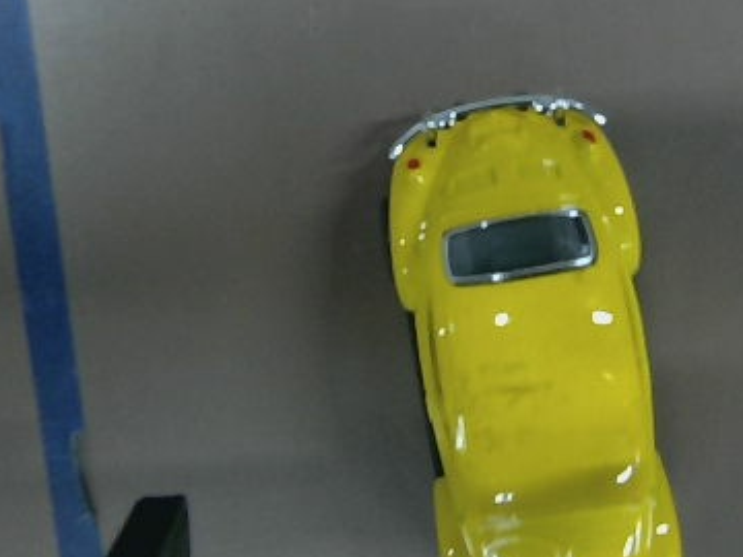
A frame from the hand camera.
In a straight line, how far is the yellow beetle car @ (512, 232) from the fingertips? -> About 1.9in straight-line.
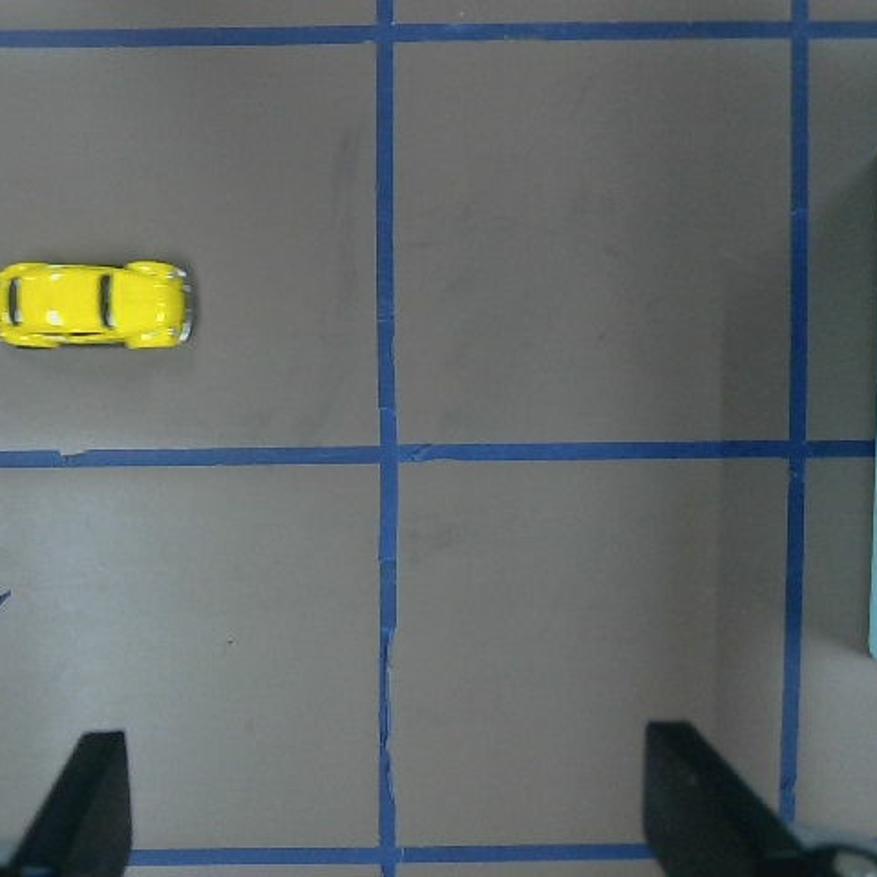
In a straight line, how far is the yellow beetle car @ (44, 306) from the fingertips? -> About 14.6in straight-line.
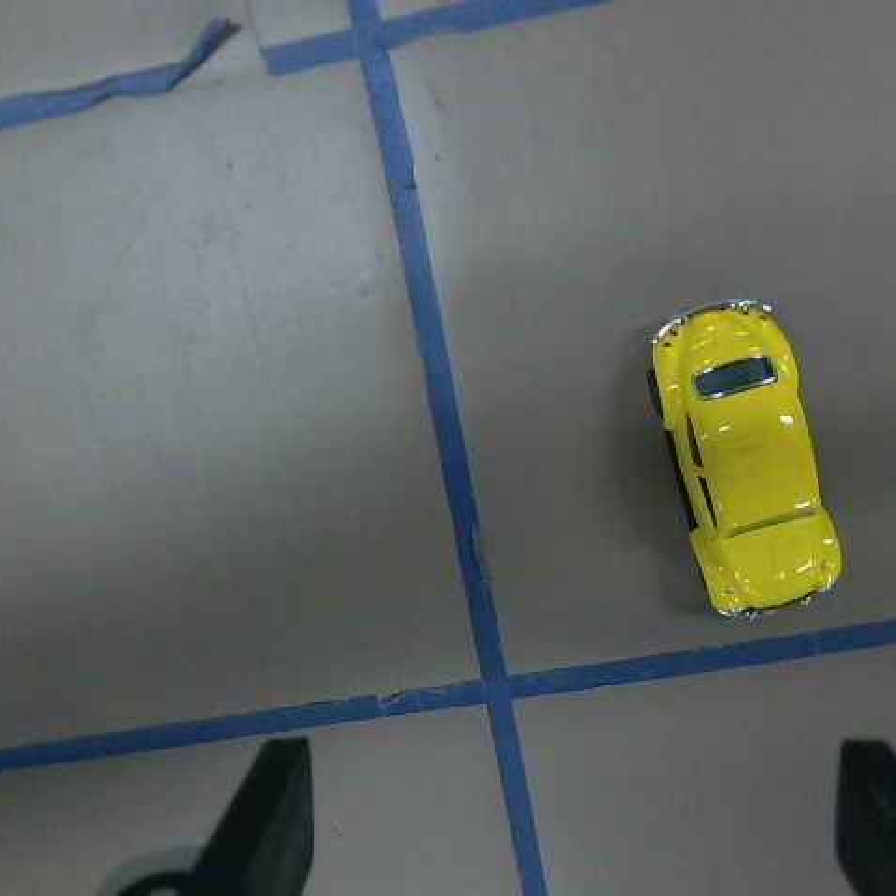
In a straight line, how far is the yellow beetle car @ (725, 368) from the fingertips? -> About 6.2in straight-line.
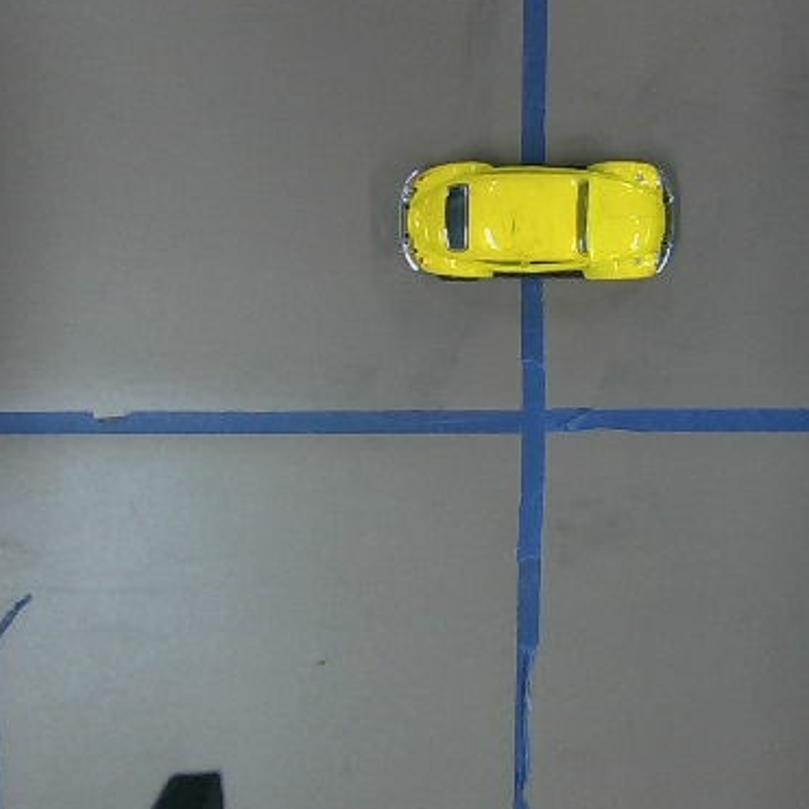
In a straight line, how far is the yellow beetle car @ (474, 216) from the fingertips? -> About 10.9in straight-line.
